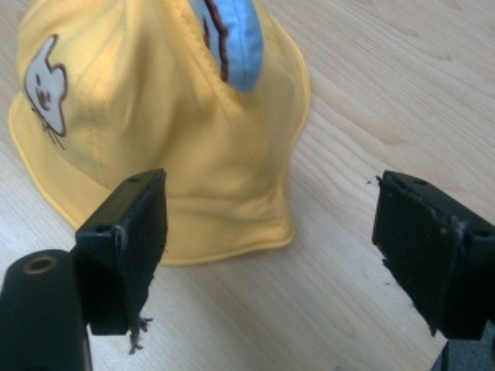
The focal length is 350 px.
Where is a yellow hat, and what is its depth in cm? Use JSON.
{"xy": [162, 74], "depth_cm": 13.1}
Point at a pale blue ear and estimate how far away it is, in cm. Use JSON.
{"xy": [221, 5], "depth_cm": 10.0}
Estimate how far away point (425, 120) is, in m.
0.264
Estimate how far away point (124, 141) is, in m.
0.144
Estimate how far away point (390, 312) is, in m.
0.211
